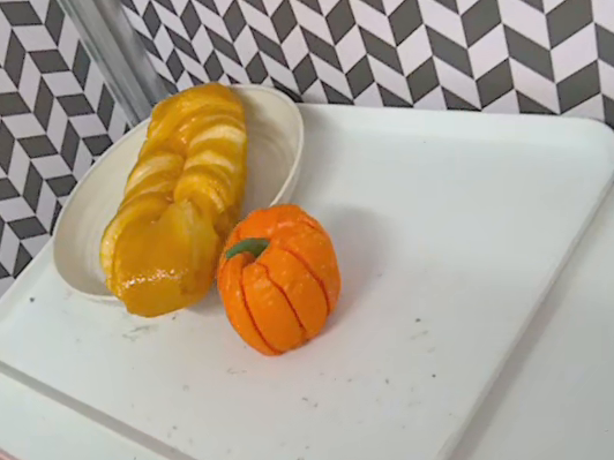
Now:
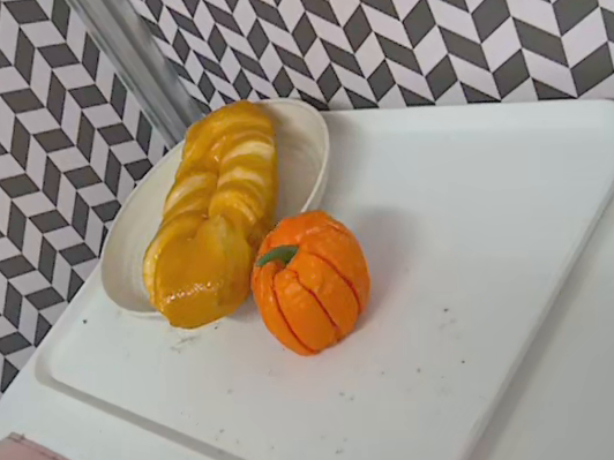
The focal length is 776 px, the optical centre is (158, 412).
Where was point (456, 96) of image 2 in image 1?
[436, 101]
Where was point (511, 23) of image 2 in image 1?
[501, 30]
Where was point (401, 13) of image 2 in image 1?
[387, 7]
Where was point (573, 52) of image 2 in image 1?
[560, 67]
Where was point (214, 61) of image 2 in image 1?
[185, 39]
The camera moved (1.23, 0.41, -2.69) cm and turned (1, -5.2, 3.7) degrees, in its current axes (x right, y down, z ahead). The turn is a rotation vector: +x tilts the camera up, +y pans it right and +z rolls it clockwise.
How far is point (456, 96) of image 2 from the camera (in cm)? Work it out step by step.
Same point in image 1: (436, 101)
Lens distortion: small, but non-square pixels can throw off triangulation
Depth by eye ~ 48.6 cm
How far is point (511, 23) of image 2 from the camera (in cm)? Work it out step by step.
Same point in image 1: (501, 30)
Lens distortion: small, but non-square pixels can throw off triangulation
Depth by eye ~ 42.2 cm
